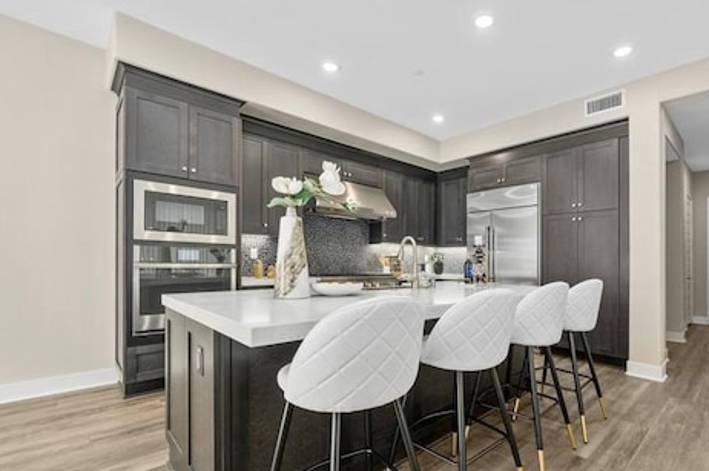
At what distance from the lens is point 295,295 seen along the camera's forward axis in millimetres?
1871

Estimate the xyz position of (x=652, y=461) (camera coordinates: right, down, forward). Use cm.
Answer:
(167, 127, 173)

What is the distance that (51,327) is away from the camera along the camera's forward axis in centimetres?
341

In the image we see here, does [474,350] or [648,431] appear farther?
[648,431]

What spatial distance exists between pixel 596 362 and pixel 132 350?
4.49 m

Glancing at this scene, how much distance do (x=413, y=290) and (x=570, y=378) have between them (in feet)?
6.51

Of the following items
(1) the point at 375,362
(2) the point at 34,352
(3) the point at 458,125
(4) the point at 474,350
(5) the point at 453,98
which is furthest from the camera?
(3) the point at 458,125

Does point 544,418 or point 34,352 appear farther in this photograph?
point 34,352

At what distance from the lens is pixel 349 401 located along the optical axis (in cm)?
108

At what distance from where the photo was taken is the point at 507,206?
15.1 feet

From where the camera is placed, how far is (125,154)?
3262 mm

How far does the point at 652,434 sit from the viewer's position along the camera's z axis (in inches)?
79.4

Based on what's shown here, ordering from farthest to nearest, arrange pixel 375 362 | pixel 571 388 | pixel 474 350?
pixel 571 388 > pixel 474 350 > pixel 375 362

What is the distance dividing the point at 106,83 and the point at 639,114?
16.4 ft

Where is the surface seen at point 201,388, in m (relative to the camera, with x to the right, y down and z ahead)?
(-0.59, 0.62, 1.53)

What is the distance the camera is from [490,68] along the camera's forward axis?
3473mm

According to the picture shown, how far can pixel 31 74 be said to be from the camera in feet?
11.6

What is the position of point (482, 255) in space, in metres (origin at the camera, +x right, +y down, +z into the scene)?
(1.81, 0.29, 4.86)

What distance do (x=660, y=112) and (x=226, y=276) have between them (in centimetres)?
442

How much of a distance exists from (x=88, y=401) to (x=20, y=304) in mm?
945

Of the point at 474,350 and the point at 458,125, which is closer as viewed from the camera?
the point at 474,350

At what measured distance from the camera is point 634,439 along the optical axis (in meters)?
1.98

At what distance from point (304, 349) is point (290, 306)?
0.53 meters
